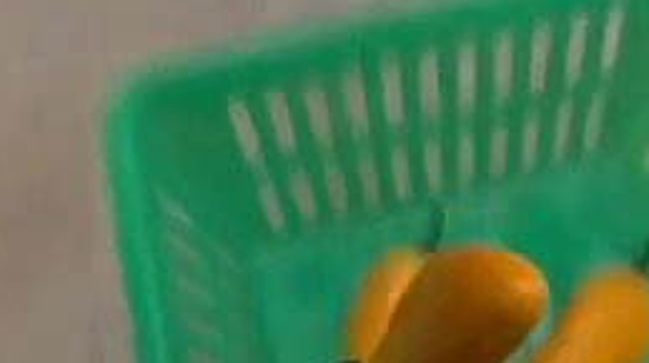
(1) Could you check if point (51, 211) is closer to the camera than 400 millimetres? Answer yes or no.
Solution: Yes
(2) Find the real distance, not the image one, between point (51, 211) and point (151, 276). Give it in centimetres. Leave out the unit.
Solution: 8.2
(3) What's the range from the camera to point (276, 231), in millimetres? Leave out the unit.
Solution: 175
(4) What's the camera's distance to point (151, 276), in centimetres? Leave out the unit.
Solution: 12.4
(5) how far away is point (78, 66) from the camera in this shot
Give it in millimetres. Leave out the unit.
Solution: 213
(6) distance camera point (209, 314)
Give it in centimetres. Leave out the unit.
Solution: 14.3
